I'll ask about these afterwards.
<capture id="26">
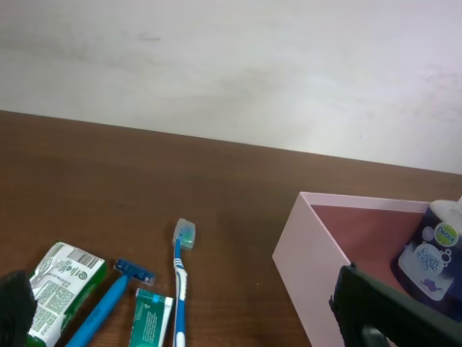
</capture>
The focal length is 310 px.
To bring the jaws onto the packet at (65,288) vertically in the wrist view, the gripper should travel 11.7 centimetres down.
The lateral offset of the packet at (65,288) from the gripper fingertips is 9.5 centimetres to the left.
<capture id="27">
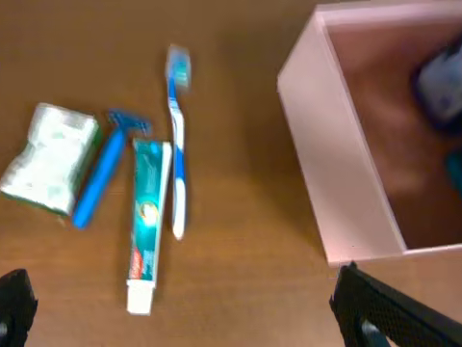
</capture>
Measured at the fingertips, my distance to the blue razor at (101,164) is 19.8 centimetres.
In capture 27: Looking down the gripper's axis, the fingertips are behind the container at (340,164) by 14.5 centimetres.
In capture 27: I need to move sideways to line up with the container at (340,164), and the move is 11.7 centimetres to the right.
